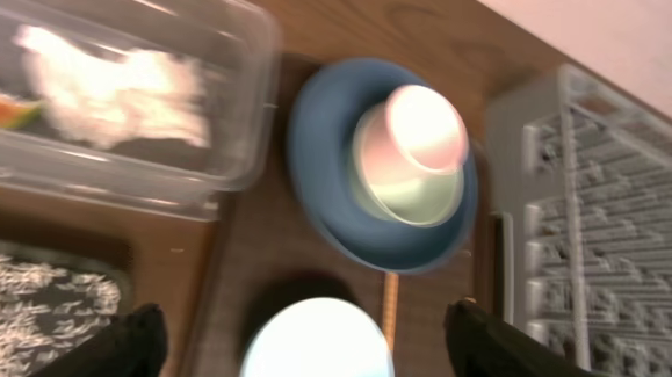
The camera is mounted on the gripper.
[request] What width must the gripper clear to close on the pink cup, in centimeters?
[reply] Edge to edge, the pink cup spans 8.6 cm.
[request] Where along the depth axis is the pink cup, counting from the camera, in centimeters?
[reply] From the viewpoint of this photo, the pink cup is 31.9 cm away.
